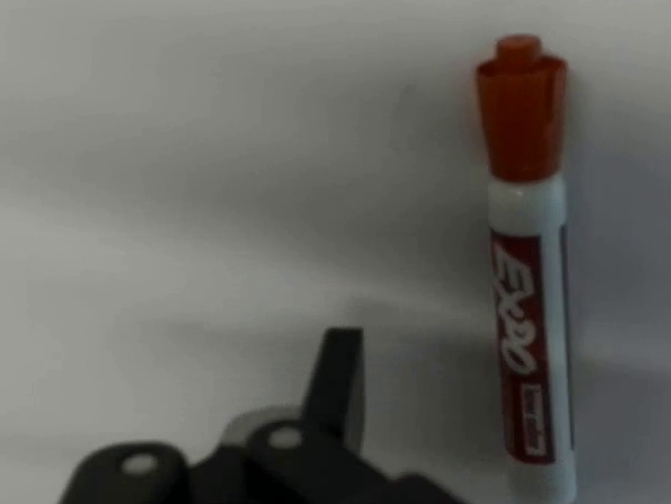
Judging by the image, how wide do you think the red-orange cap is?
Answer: 1.7cm.
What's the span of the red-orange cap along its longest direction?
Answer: 3.0cm.
